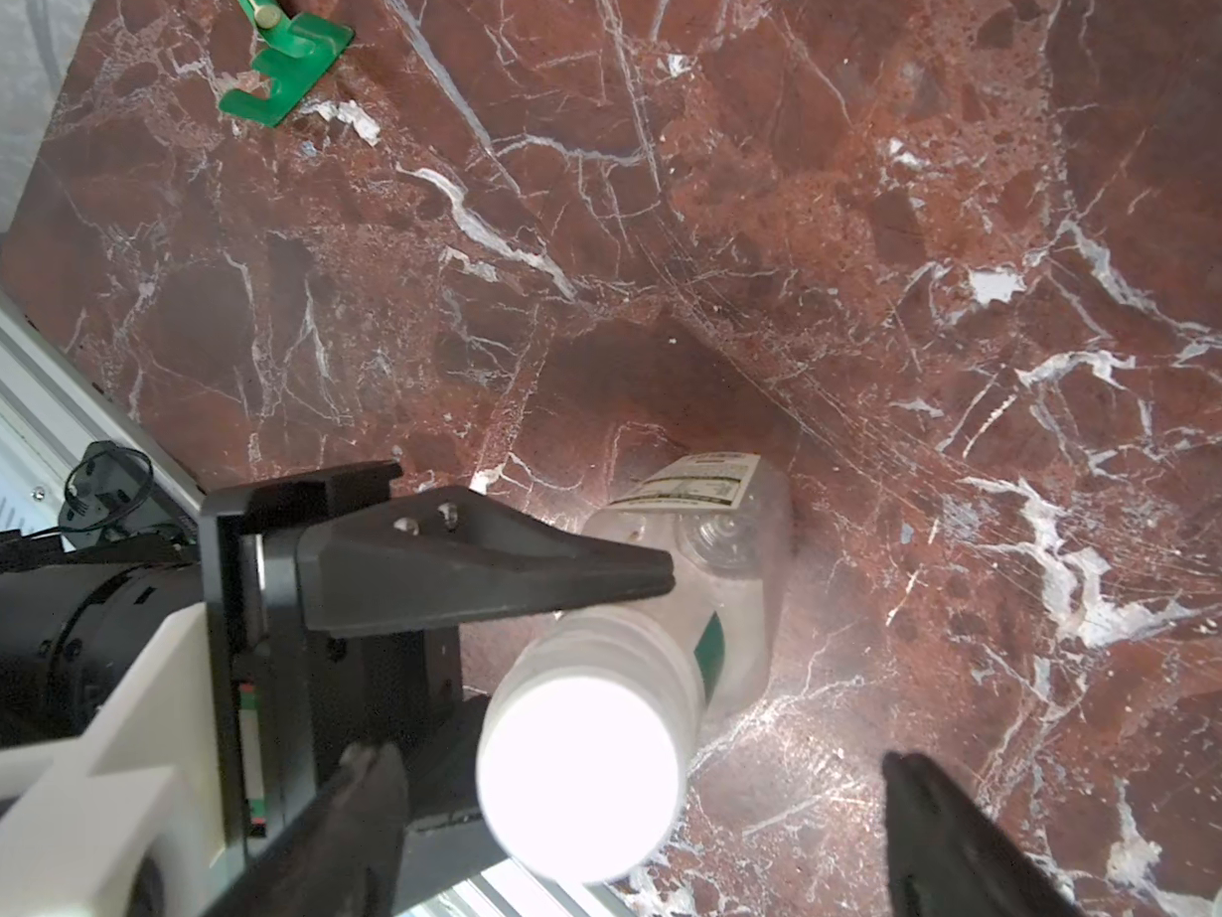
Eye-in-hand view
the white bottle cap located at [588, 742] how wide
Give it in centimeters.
3.8
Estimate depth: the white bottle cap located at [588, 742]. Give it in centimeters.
12.2
